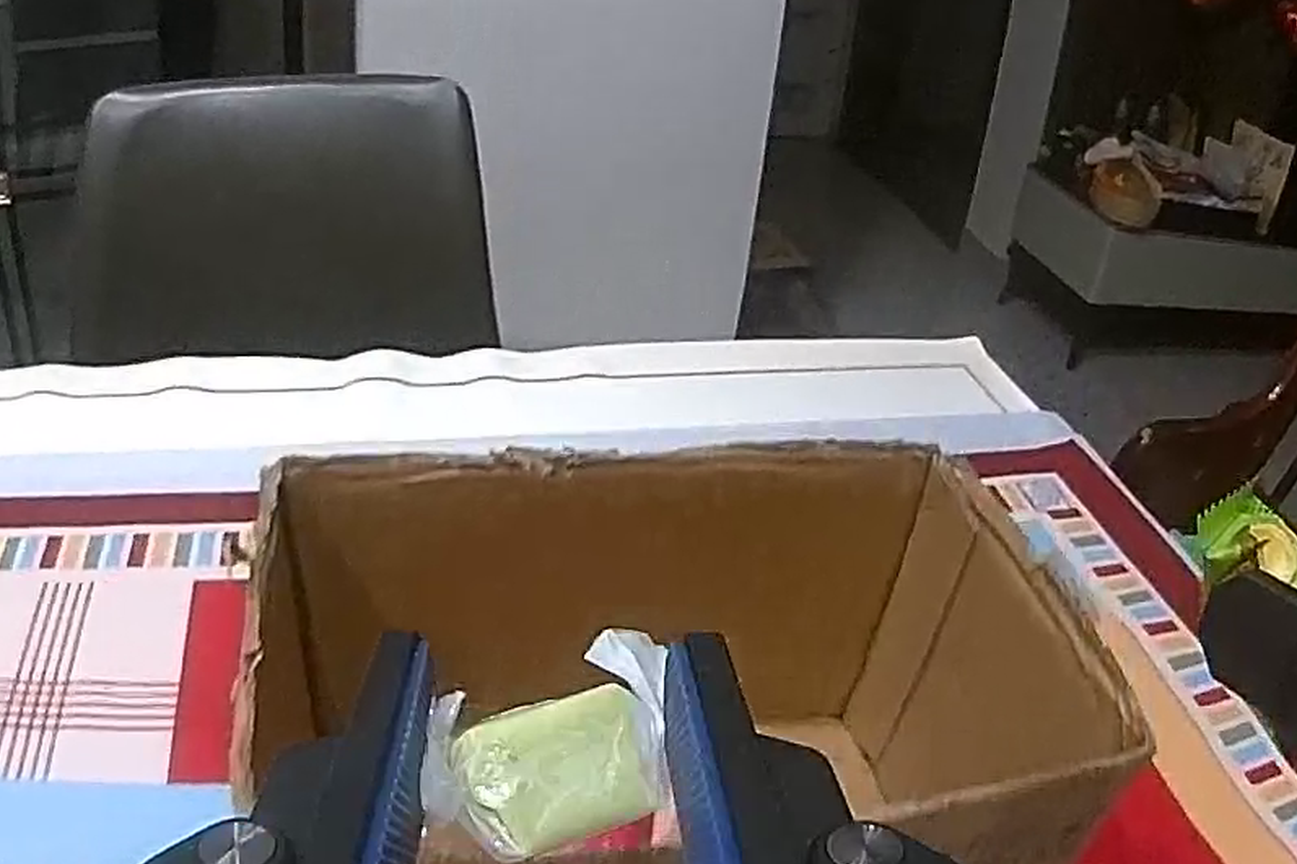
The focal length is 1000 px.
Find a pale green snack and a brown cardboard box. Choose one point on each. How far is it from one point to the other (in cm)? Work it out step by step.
Pale green snack: at (545, 775), depth ≈ 11.3 cm
Brown cardboard box: at (889, 620), depth ≈ 36.5 cm
Offset in the image plane ≈ 13.7 cm
Depth offset = 36.5 - 11.3 = 25.2 cm
Distance = √(offset in the image plane² + depth offset²) = √(13.7² + 25.2²) = 28.7 cm
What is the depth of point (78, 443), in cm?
54.7
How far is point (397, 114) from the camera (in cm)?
85.2
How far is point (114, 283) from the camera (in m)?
0.83
